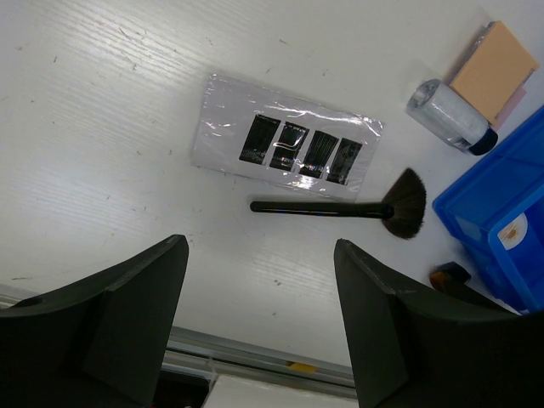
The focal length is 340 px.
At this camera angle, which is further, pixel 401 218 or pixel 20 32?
pixel 401 218

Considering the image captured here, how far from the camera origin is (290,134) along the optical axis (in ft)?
1.006

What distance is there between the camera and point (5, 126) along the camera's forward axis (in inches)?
10.21

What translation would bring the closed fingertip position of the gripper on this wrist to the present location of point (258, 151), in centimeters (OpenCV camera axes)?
(-0.6, -6.7, 15.6)

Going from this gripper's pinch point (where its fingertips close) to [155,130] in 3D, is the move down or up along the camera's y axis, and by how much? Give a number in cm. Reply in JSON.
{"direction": "up", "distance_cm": 8.2}

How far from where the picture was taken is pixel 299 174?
32.2 cm

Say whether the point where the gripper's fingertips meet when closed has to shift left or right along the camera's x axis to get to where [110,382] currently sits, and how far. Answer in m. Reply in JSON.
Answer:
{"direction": "left", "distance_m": 0.034}

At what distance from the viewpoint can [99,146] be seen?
0.278 metres

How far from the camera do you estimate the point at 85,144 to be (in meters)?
0.276

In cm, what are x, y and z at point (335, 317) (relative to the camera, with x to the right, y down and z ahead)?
(7.4, 12.9, 39.0)

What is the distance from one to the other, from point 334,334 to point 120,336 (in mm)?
353

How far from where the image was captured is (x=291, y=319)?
1.242 ft

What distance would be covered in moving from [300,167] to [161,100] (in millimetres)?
136

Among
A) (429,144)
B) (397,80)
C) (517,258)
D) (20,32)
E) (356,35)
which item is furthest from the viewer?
(517,258)

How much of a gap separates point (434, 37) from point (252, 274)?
0.287m

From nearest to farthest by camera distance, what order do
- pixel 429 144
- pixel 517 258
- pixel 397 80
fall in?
pixel 397 80, pixel 429 144, pixel 517 258

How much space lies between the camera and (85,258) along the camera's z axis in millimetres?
307

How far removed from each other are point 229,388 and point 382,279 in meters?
0.353

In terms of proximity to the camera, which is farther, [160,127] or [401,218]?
[401,218]

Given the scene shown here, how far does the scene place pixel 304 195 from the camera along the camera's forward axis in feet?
1.085

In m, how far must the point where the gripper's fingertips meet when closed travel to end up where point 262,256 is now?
0.197

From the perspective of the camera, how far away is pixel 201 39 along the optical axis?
26.8cm

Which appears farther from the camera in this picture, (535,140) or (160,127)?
(535,140)

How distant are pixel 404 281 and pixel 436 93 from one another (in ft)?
0.844

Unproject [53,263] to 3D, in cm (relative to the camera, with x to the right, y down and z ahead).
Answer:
(-19.9, 5.2, 30.2)

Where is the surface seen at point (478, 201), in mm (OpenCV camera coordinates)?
(203, -6, 325)

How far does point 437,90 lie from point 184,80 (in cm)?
22.0
